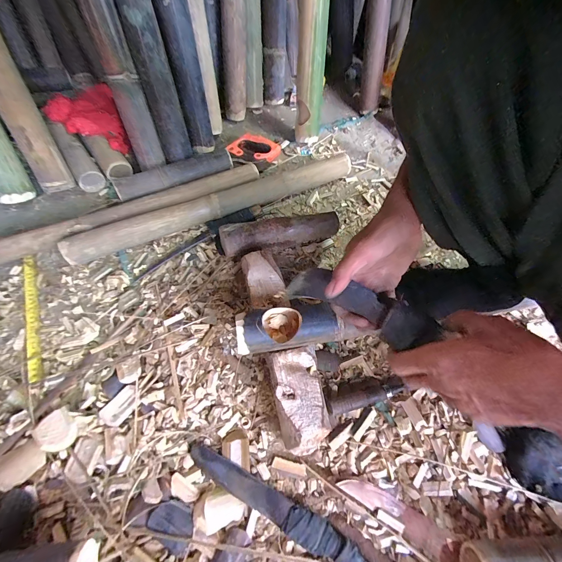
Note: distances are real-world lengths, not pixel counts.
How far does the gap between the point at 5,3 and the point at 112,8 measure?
41.6 cm

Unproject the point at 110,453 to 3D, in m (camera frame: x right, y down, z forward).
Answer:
(-0.242, 0.245, 0.393)

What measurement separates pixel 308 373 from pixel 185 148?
585 millimetres

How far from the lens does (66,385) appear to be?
429 mm

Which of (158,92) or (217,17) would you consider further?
(217,17)

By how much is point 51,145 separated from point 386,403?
81.3 centimetres

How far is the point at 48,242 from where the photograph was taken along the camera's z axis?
20.86 inches

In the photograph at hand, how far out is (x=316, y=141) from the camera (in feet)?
2.551

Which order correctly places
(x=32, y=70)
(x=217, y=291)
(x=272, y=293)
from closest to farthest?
(x=272, y=293) → (x=217, y=291) → (x=32, y=70)

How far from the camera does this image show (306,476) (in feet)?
1.319

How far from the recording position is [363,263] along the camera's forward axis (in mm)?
311

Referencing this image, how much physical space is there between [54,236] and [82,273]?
0.279 feet

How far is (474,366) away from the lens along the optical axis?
239 millimetres

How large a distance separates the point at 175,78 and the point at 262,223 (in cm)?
36.0

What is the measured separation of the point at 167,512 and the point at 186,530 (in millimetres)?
33

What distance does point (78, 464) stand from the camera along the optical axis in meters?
0.387

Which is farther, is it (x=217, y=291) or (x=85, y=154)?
(x=85, y=154)

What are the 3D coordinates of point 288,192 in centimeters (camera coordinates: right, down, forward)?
(1.6, -20.7, 64.3)

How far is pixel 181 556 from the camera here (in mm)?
349

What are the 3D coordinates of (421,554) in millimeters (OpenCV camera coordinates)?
(184, 359, 362)

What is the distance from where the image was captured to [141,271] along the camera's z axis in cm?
54.9

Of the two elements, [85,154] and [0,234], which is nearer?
[0,234]

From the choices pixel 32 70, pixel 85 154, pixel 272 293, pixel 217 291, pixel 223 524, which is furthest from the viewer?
pixel 32 70
